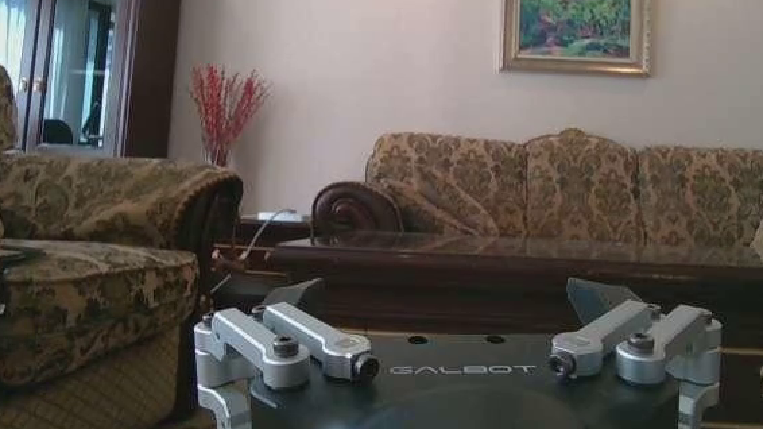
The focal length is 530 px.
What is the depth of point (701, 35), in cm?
280.8
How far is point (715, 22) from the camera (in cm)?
281.2
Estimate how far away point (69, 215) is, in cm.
129.8
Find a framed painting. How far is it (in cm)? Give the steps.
Position in the image: (578, 12)
Opposite edges: (504, 11), (649, 18)
Size in the image = √((649 - 504)² + (18 - 11)²) = 145 px
Actual size ≈ 77.3 cm
Depth = focal length · actual size / size in the image = 530 · 77.3 / 145 = 282.5 cm
